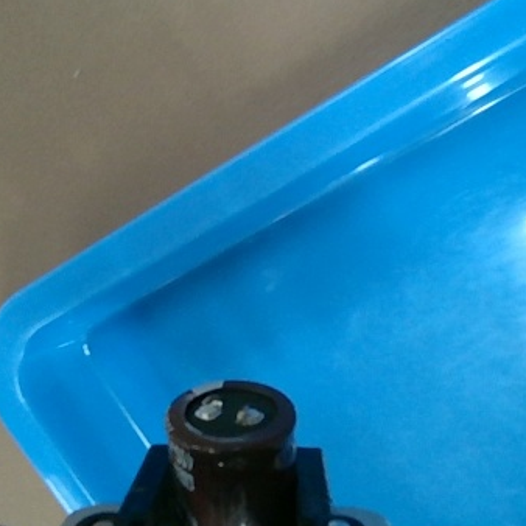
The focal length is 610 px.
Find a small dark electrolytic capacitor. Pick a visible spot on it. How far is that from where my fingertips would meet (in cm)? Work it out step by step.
Where the fingertips would meet: at (234, 502), depth ~ 16.4 cm
Small dark electrolytic capacitor: at (231, 430), depth ~ 13.2 cm
Forward = object depth - fingertip depth = 13.2 - 16.4 = -3.2 cm
Right of the fingertips ~ 0.1 cm
Down from the fingertips ~ -2.8 cm
Straight-line distance = sqrt(forward**2 + right**2 + down**2) = sqrt((-3.2)**2 + 0.1**2 + (-2.8)**2) = 4.3 cm
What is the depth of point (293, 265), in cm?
20.3
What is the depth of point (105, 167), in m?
0.208
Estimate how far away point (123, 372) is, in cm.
22.4
